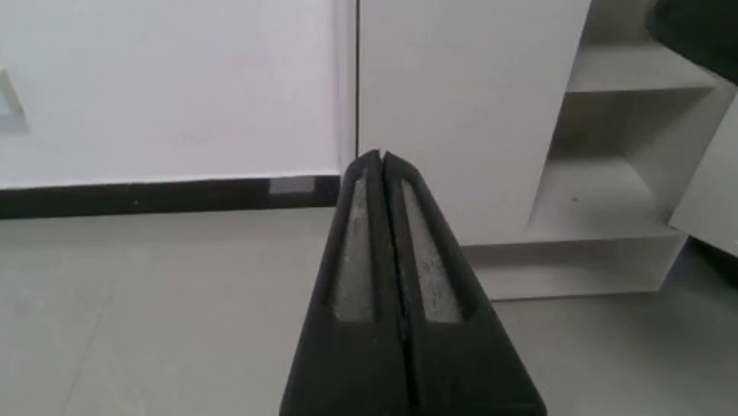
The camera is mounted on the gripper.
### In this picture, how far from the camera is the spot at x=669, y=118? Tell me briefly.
The distance between the lens and the spot at x=669, y=118 is 0.633 metres.

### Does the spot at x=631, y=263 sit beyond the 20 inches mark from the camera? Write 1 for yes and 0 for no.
1

